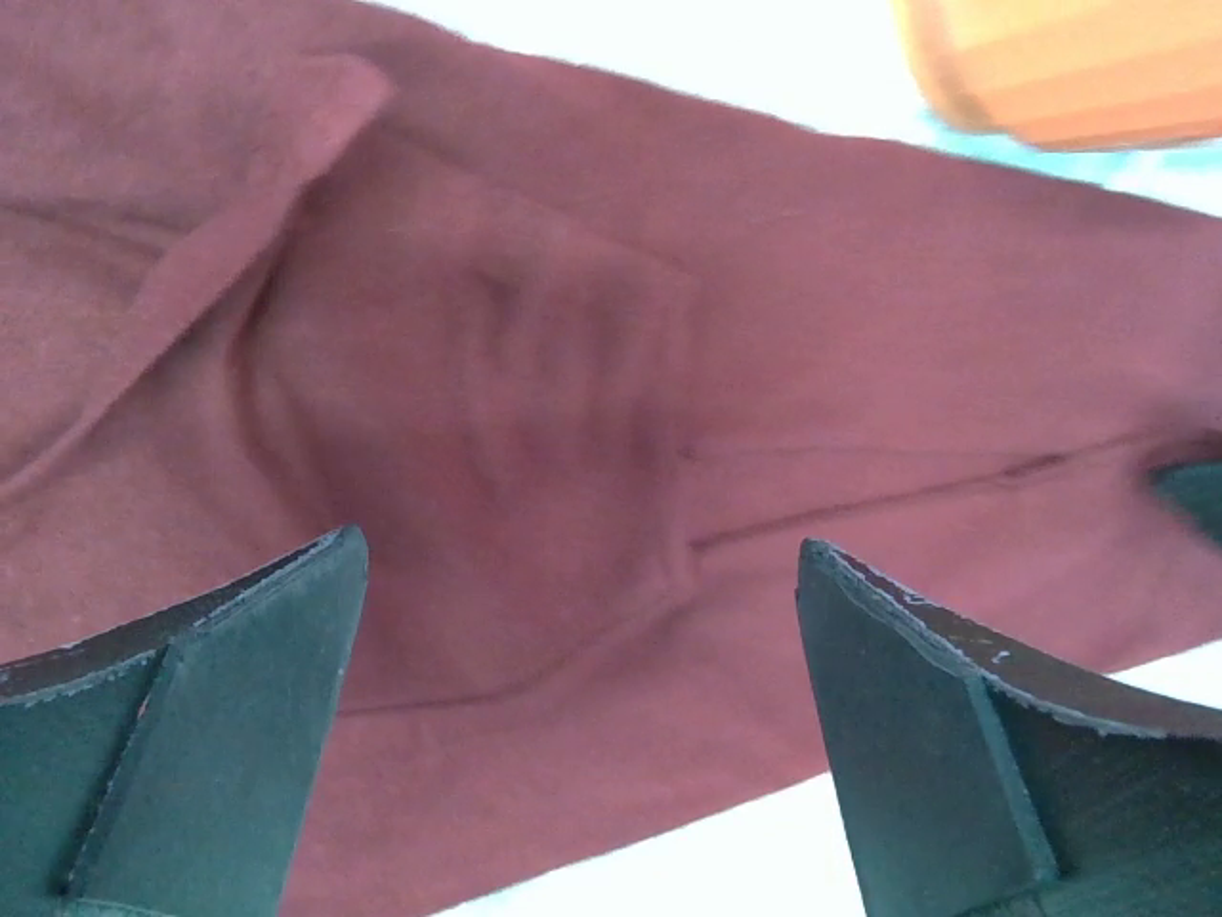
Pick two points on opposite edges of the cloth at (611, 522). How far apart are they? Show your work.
Actual size ≈ 25.9 cm
Endpoints: (611, 77), (611, 847)
Size in the image = 847 − 77 = 770 px
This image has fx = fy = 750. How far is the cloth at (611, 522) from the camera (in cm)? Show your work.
Distance from the camera = focal length × actual size / size in the image = 750 × 25.9 / 770 = 25.2 cm
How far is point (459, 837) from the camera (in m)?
0.245
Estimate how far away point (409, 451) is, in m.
0.213
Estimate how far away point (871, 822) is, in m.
0.106
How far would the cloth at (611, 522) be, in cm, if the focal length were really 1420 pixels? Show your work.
Distance from the camera = focal length × actual size / size in the image = 1420 × 25.9 / 770 = 47.8 cm
